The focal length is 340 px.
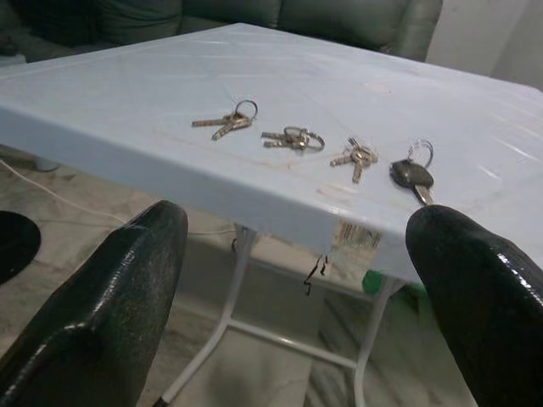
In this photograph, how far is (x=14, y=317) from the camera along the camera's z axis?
86.7 centimetres

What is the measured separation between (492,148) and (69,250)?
44.40 inches

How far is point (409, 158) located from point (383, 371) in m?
0.792

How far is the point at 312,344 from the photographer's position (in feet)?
3.070

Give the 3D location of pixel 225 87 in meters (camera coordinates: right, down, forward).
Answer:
(-0.056, -0.138, 0.418)

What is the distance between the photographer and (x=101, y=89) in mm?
352

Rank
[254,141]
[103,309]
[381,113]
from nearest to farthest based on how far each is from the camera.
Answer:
1. [103,309]
2. [254,141]
3. [381,113]

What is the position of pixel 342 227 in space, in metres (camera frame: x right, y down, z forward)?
(0.051, 0.020, 0.247)

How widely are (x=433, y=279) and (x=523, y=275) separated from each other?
2.5 centimetres

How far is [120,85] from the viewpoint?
36.9cm

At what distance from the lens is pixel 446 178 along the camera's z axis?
315 millimetres

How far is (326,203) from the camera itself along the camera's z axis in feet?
0.820

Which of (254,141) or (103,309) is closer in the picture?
(103,309)

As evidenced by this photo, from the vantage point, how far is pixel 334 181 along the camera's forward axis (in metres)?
0.278

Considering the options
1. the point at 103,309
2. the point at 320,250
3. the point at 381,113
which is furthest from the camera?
the point at 381,113

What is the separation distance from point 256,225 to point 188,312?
78.6 cm

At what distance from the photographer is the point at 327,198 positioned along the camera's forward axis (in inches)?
10.06

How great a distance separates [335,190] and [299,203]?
36mm

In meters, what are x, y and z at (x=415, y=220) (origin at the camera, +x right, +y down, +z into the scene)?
(0.042, 0.006, 0.100)

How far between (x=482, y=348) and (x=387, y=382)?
3.161 ft

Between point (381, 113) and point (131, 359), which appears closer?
point (131, 359)

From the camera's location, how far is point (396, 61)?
0.789m

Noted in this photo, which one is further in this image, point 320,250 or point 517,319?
point 320,250
